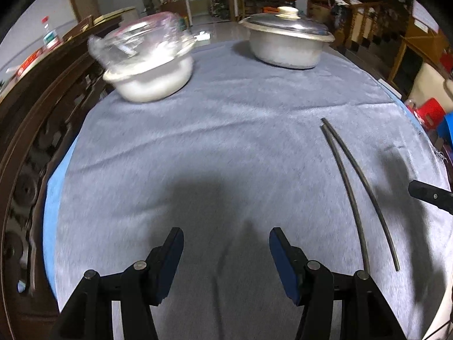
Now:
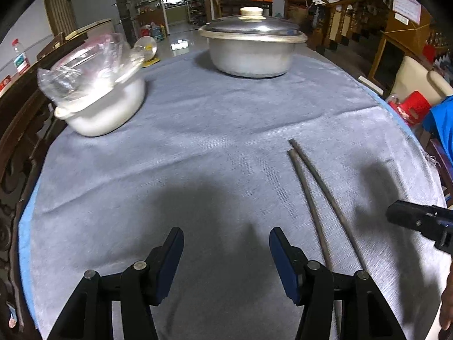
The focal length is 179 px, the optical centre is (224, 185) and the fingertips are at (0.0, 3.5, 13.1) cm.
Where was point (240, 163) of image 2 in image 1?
[284, 130]
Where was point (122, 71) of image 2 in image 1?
[181, 46]
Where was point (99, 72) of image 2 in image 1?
[159, 43]
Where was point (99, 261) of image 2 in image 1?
[141, 208]
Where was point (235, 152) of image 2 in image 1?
[280, 121]
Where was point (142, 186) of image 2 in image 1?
[198, 141]
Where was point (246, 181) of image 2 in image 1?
[290, 143]
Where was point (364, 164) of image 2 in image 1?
[381, 145]
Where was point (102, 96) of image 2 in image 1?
[162, 63]
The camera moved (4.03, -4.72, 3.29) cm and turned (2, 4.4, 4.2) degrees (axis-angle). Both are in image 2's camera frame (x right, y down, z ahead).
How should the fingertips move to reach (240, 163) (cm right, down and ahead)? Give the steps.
Match in image 1: (284, 130)
Lens distortion: too large to triangulate
Estimated depth ≈ 20.1 cm
Right of the camera = (x - centre x) · depth / focal length = (240 - 224) · 20.1 / 179 = 1.8 cm
Down from the camera = (y - centre y) · depth / focal length = (163 - 185) · 20.1 / 179 = -2.5 cm
From the fingertips = (right, down, depth) - fingertips = (1.8, -2.5, 20.1) - (0.0, 3.5, 13.1) = (1.8, -6.0, 7.0) cm
If I closed now, would that point be between the fingertips? no
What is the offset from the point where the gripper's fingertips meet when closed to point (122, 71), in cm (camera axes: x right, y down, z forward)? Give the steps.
Match in image 1: (181, 46)
Lens distortion: too large to triangulate
Estimated depth ≈ 18.3 cm
Right of the camera ≈ -14.4 cm
Down from the camera ≈ -16.0 cm
From the fingertips = (right, down, depth) - fingertips = (-14.4, -16.0, 18.3) - (0.0, 3.5, 13.1) = (-14.4, -19.5, 5.2) cm
If I closed now, would that point be between the fingertips? no
